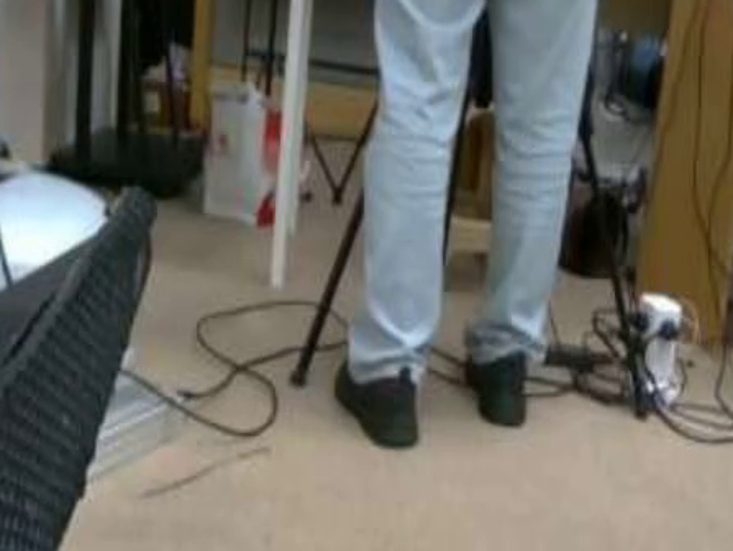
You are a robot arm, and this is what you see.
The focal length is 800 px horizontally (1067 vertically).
camera to the spot at (622, 77) distance pls
Use metres. The spot at (622, 77) sits 2.78 meters from the camera.
camera to the spot at (195, 151) distance pls
Use metres. The spot at (195, 151) sits 2.95 meters from the camera.
camera to the spot at (379, 355) distance pls
Use metres. The spot at (379, 355) sits 1.35 meters from the camera.
camera to the spot at (368, 361) distance pls
Use metres. The spot at (368, 361) sits 1.35 meters from the camera.
camera to the spot at (289, 182) distance pls
Use metres. The spot at (289, 182) sits 1.97 meters from the camera.
camera to the spot at (323, 520) distance pls
Use metres. The spot at (323, 520) sits 1.13 meters from the camera.
Not the pixel distance, the real one: how far is the spot at (622, 77) from the spot at (417, 179)? Use metres. The 3D distance between the spot at (622, 77) and the spot at (417, 179) comes to 1.74 meters.
